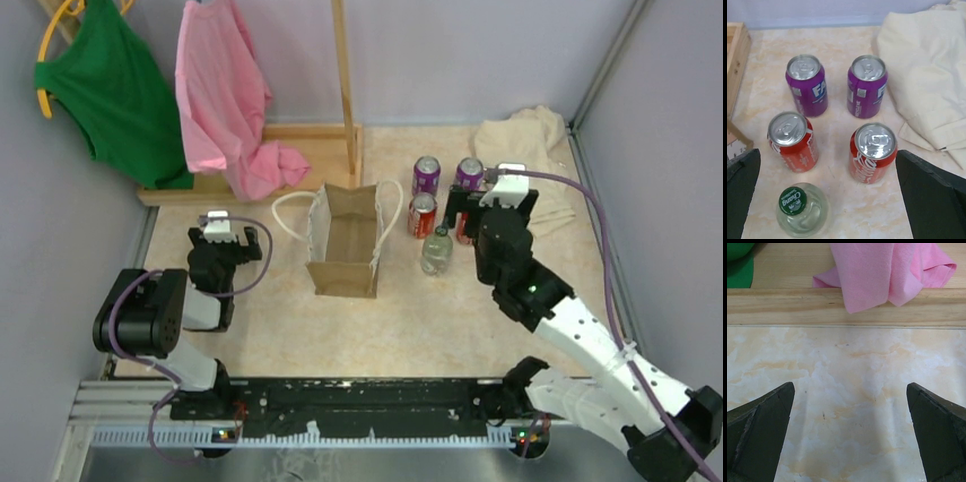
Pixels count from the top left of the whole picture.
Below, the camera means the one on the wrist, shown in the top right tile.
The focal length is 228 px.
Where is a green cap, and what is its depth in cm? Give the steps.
Location: (798, 212)
Edge pixels: (792, 186), (792, 215)
Span in pixels = 215 - 186 = 29 px
Physical span ≈ 2.6 cm
Distance from the camera = focal length * physical span / span in pixels = 228 * 2.6 / 29 = 20.4 cm
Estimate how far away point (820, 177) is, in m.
0.391
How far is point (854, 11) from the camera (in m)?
0.574
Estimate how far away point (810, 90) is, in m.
0.367
